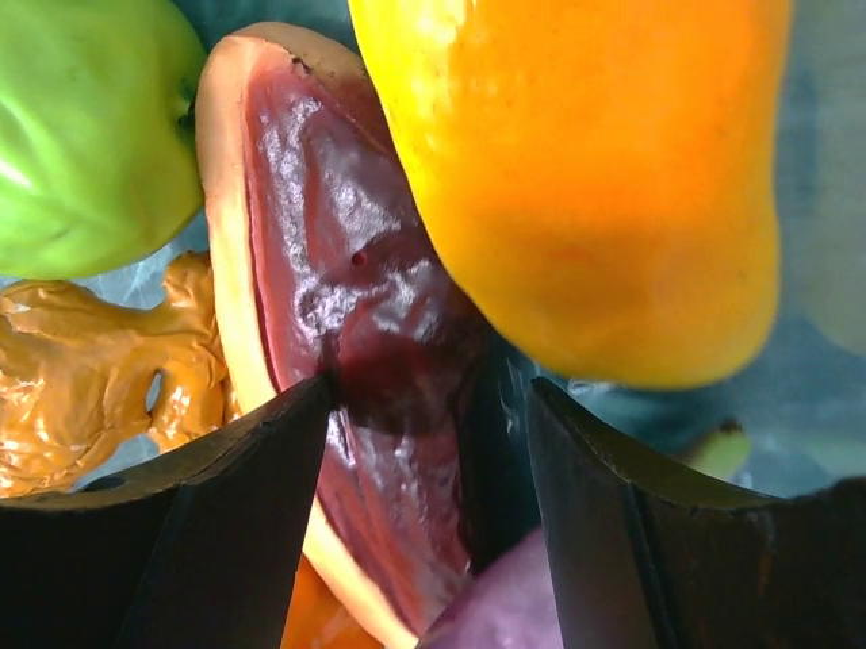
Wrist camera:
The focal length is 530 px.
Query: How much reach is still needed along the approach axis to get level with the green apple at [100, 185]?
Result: 1.2 centimeters
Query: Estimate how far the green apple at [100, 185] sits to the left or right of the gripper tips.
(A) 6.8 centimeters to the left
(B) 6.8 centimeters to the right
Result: (A)
